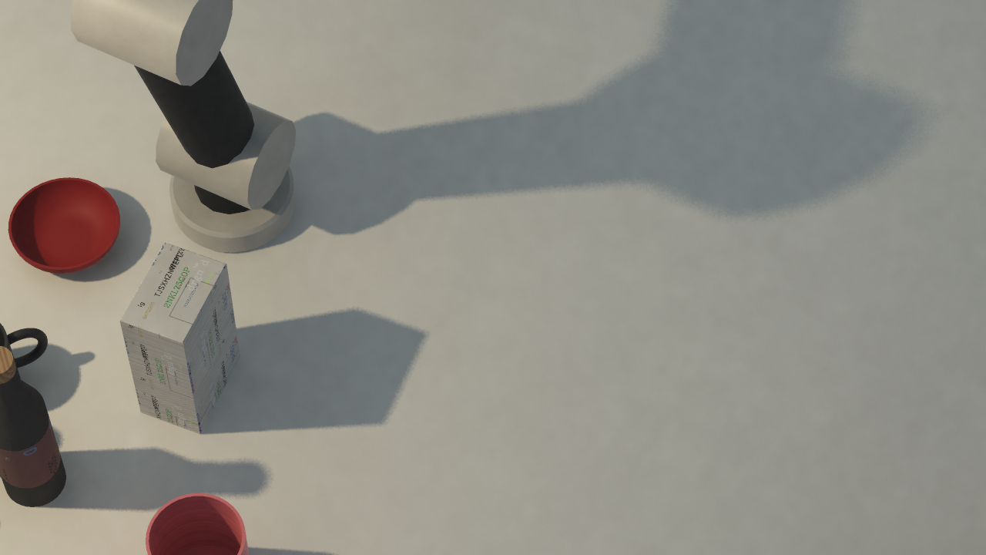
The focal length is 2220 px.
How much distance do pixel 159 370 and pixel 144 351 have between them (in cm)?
3.1

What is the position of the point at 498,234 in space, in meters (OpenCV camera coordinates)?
(0.006, -0.045, 2.344)

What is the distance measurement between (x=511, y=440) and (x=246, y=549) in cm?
31.2

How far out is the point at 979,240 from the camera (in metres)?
2.35

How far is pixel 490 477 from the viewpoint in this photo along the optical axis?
7.181ft

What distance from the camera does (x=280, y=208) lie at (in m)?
2.31

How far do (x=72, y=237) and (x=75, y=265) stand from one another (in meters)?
0.07

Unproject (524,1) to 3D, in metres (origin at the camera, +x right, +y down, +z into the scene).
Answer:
(0.036, -0.312, 2.515)

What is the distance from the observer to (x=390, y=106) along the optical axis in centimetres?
243.1

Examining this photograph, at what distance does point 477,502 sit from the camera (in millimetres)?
2174

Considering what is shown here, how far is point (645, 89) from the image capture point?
8.042 ft

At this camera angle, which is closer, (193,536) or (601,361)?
(193,536)

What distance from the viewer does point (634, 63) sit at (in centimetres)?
247.1

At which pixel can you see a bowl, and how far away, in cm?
(64, 225), 233.3 cm

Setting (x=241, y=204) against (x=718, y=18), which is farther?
(x=718, y=18)

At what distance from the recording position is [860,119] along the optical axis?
243.5cm

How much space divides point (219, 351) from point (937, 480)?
0.72 meters

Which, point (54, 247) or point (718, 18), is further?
point (718, 18)
